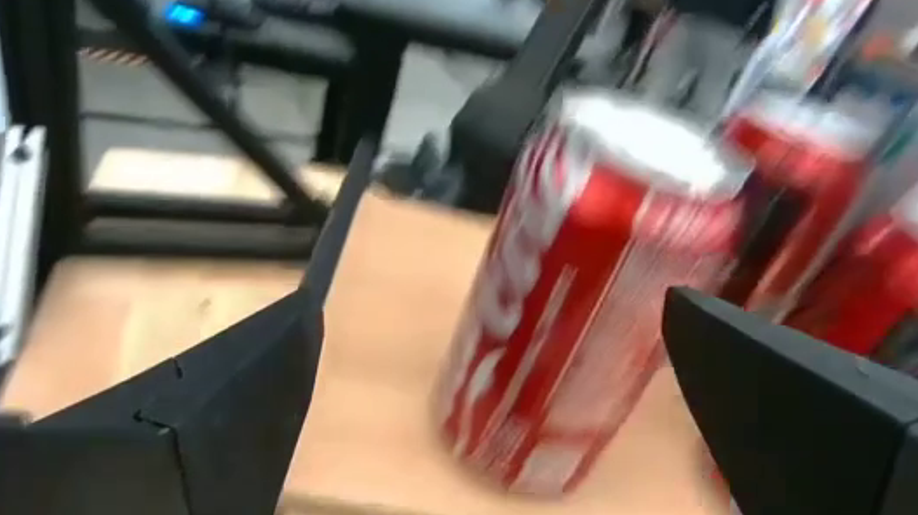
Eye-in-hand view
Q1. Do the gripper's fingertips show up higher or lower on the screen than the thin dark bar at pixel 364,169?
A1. lower

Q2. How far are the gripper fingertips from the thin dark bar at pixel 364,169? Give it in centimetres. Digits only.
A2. 20.2

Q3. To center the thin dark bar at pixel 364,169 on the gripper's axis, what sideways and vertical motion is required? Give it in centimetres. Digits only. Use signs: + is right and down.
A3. [-5.5, 3.0]

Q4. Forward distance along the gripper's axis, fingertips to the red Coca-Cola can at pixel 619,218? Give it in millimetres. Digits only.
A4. 40

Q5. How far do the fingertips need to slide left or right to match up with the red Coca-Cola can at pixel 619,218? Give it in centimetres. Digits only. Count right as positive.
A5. 3.4

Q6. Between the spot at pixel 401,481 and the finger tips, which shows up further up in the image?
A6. the finger tips

